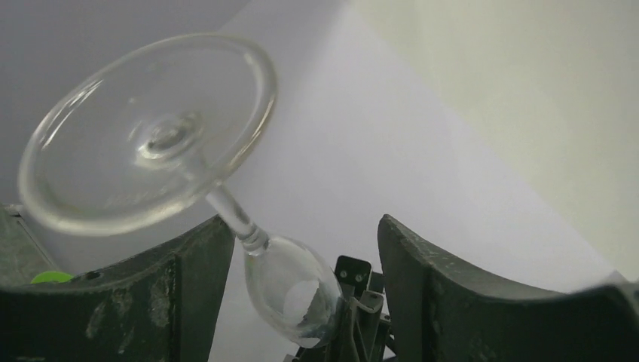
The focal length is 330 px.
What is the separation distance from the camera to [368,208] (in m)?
0.69

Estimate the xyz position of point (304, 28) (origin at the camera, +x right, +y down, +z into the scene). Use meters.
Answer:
(-0.032, -0.356, 0.745)

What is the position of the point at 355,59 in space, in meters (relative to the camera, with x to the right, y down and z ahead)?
(0.083, -0.278, 0.735)

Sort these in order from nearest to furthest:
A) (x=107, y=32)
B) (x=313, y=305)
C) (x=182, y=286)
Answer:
(x=182, y=286)
(x=313, y=305)
(x=107, y=32)

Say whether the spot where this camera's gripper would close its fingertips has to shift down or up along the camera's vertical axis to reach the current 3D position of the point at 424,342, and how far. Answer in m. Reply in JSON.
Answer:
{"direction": "down", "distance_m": 0.026}

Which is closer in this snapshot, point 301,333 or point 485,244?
point 301,333

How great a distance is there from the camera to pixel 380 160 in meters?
0.71

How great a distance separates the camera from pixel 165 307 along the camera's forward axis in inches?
3.39

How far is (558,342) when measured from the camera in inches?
1.75

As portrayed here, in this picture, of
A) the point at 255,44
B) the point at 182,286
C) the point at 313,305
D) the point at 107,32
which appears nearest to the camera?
the point at 182,286

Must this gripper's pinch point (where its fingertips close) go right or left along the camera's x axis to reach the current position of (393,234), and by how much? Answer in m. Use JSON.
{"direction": "right", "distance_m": 0.035}

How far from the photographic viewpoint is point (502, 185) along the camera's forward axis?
695 millimetres

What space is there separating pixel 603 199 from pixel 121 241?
1.08m

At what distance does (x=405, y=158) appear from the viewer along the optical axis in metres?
0.70

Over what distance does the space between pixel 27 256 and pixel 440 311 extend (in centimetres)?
84.8

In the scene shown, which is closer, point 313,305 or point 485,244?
point 313,305

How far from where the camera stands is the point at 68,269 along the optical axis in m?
0.71

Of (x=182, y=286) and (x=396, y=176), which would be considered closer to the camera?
(x=182, y=286)

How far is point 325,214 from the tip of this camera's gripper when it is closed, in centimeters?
55.1

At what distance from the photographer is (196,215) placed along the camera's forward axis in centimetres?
71.6

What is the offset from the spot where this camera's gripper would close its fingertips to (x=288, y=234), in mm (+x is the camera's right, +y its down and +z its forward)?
(-57, 93, 549)

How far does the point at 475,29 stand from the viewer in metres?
0.79

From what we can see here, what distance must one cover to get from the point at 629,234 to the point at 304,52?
0.82 metres

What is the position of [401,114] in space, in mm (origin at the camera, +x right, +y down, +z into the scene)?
(182, -152, 716)

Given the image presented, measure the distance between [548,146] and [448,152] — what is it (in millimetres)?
255

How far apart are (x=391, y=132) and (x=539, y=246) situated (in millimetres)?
392

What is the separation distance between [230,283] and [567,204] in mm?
771
